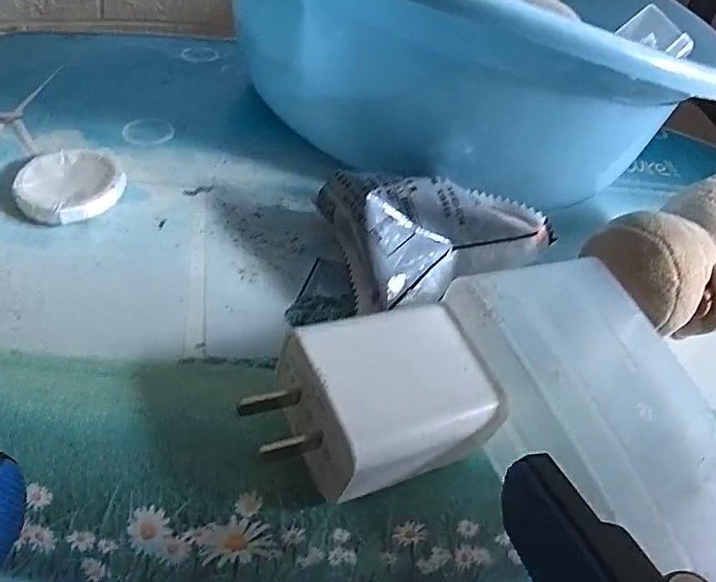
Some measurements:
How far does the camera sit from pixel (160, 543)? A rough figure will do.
~0.12 m
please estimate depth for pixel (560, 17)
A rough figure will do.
~0.13 m
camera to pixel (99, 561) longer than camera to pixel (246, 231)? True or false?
False
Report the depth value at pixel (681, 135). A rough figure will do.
~0.38 m
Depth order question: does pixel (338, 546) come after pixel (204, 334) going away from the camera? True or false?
False
